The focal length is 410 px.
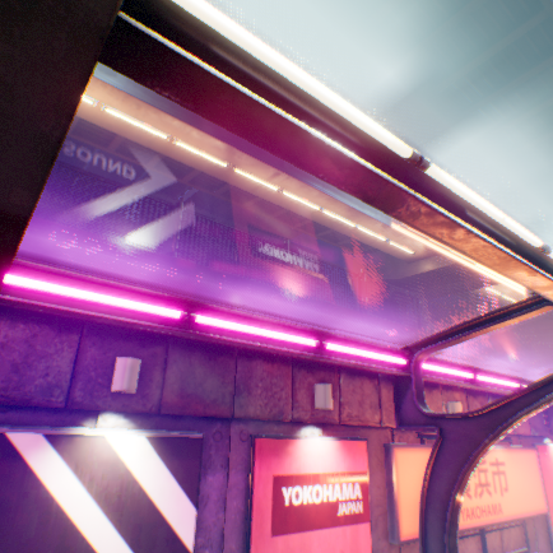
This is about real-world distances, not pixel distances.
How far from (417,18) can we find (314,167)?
37.4ft

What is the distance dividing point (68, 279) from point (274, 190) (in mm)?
13250

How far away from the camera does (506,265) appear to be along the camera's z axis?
14.2 ft

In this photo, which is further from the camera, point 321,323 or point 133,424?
point 321,323

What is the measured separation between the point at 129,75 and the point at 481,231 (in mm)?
3518

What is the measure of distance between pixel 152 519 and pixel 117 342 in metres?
2.22

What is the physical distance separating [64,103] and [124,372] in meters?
4.27

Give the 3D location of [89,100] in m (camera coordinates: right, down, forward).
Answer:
(-5.80, -5.47, 12.23)

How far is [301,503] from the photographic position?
6605 millimetres

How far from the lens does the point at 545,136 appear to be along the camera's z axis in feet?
50.5

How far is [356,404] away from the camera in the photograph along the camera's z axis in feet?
26.7

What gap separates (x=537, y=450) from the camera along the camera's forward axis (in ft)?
41.0

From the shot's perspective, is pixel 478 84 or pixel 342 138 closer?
pixel 342 138

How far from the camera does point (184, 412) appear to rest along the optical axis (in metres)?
5.82

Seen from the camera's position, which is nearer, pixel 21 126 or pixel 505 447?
pixel 21 126

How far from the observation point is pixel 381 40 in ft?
37.9

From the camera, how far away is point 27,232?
508 cm

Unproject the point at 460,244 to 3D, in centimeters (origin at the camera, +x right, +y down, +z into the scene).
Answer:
(172, -31, 387)

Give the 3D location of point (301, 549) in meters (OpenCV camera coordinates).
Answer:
(0.36, 4.15, 6.40)

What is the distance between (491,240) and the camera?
12.6 feet

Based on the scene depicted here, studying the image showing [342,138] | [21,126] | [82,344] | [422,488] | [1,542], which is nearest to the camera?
[21,126]

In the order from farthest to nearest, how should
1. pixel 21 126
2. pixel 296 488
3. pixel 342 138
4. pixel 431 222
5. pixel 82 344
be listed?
pixel 296 488 → pixel 82 344 → pixel 431 222 → pixel 342 138 → pixel 21 126

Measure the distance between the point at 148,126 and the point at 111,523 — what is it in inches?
465
